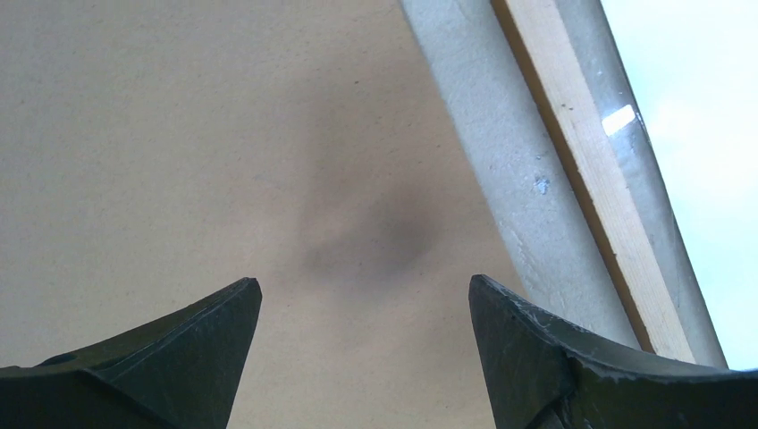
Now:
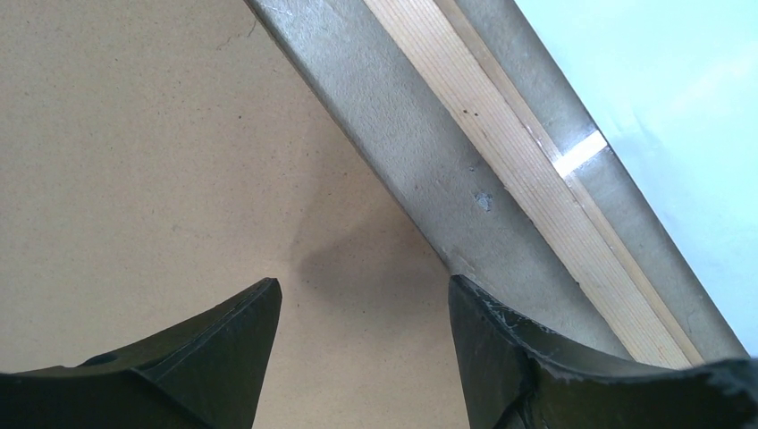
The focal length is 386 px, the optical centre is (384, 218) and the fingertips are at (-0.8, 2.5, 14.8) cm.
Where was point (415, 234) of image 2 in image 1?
[482, 207]
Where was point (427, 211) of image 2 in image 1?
[495, 188]
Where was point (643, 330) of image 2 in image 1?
[654, 297]
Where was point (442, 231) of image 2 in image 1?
[503, 207]
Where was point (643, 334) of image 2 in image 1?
[653, 301]
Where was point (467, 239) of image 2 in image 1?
[522, 216]
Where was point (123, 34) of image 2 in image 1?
out of view
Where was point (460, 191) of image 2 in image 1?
[525, 175]
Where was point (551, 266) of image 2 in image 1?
[583, 246]
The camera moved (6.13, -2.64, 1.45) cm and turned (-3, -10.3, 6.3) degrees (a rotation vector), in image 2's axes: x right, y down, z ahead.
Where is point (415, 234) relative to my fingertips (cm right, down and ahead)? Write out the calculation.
Match in image 1: (482, 207)
Lens distortion: small
Without the rotation = (482, 207) rotated by (3, 10.3, -6.3) degrees = (558, 170)
Shift in x = 558 - 415 = 143 px
Pixels from centre = 558 - 384 = 174 px
Depth = (focal length · move right - pixels from centre · move ahead) / shift = (386 · 6.13 - 174 · 1.45) / 143 = (2366.18 - 252.3) / 143 = 2113.88 / 143 = 14.8 cm
Right of the camera = (x - centre x) · depth / focal length = (415 - 384) · 14.8 / 386 = 1.2 cm
Down from the camera = (y - centre y) · depth / focal length = (234 - 218) · 14.8 / 386 = 0.6 cm
Offset = (right, down, depth) - fingertips = (1.2, 0.6, 14.8) - (-0.8, 2.5, 14.8) = (2.0, -1.9, 0.0) cm
If I closed now, would that point be between the fingertips? maybe
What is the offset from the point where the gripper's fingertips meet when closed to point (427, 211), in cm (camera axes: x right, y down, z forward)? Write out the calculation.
Match in image 1: (495, 188)
Lens distortion: small
Without the rotation = (495, 188) rotated by (3, 10.3, -6.3) degrees = (570, 148)
Shift in x = 570 - 427 = 143 px
Pixels from centre = 570 - 384 = 186 px
Depth = (focal length · move right - pixels from centre · move ahead) / shift = (386 · 6.13 - 186 · 1.45) / 143 = (2366.18 - 269.7) / 143 = 2096.48 / 143 = 14.7 cm
Right of the camera = (x - centre x) · depth / focal length = (427 - 384) · 14.7 / 386 = 1.6 cm
Down from the camera = (y - centre y) · depth / focal length = (211 - 218) · 14.7 / 386 = -0.3 cm
Offset = (right, down, depth) - fingertips = (1.6, -0.3, 14.7) - (-0.8, 2.5, 14.8) = (2.4, -2.8, -0.1) cm
If I closed now, would that point be between the fingertips? no
